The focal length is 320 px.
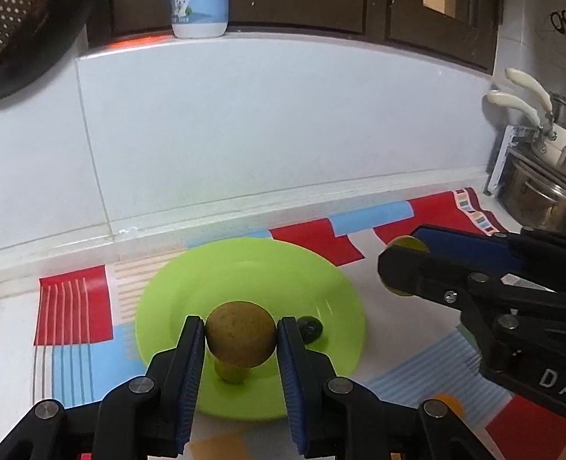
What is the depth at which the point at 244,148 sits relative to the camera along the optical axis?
0.346 meters

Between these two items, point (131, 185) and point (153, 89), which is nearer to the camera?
point (153, 89)

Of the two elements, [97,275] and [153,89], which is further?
[97,275]

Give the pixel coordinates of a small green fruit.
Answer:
(231, 373)

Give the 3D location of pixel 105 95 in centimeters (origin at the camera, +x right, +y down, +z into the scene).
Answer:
(-16.2, -12.9, 24.7)

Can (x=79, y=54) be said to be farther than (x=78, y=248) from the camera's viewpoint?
No

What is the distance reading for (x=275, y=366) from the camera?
0.257m

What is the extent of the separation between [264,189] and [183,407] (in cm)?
33.1

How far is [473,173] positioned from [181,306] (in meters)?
0.597

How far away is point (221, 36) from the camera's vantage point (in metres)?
0.280

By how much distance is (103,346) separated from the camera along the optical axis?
0.833 ft

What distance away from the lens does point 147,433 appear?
5.9 centimetres

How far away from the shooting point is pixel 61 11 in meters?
0.163

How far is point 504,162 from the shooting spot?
0.541 metres

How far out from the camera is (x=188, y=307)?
0.981 ft

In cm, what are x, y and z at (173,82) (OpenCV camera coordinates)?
(-10.1, -14.4, 27.1)

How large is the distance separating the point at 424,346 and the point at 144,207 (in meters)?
0.335

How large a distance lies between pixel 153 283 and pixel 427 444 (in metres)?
0.299

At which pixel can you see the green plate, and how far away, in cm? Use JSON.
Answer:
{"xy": [322, 287], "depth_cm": 33.0}

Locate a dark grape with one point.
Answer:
(309, 327)

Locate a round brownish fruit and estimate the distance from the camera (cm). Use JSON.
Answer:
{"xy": [240, 342], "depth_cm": 10.7}
